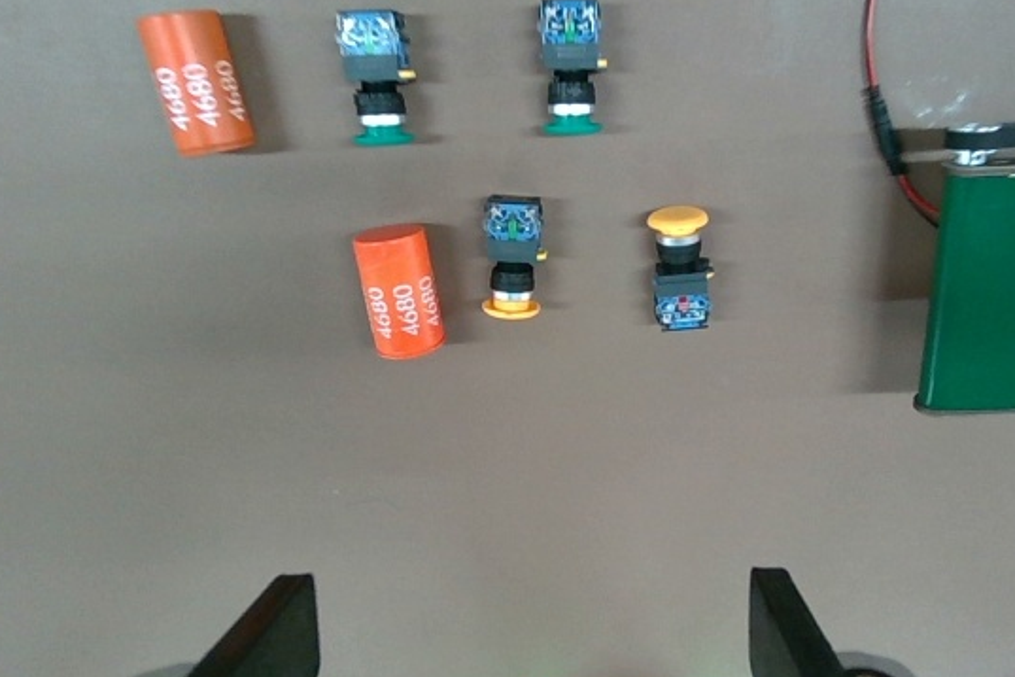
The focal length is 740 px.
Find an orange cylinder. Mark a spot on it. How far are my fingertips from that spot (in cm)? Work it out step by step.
Where the fingertips would meet: pixel (538, 587), depth ≈ 16.4 cm
Orange cylinder: pixel (186, 46), depth ≈ 41.7 cm
Ahead = object depth - fingertip depth = 41.7 - 16.4 = 25.3 cm
Right of the fingertips ≈ -21.8 cm
Down from the fingertips ≈ -21.4 cm
Total distance = sqrt(ahead^2 + right^2 + down^2) = sqrt(25.3^2 + (-21.8)^2 + (-21.4)^2) = 39.7 cm
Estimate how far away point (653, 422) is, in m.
0.545
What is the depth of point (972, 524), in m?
0.575
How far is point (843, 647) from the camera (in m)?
0.621
